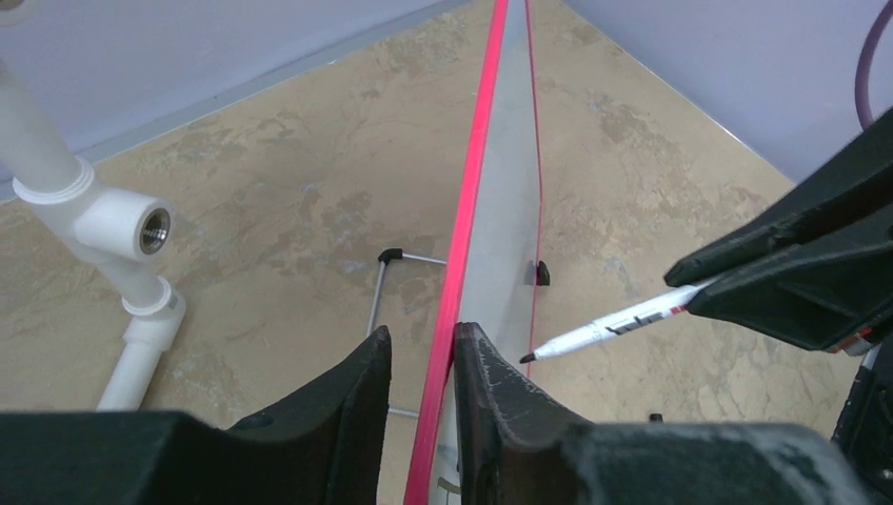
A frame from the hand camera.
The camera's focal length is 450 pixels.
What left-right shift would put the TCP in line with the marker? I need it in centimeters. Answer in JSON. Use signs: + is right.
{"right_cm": 9.9}

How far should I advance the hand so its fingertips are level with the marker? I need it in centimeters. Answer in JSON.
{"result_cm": 3.2}

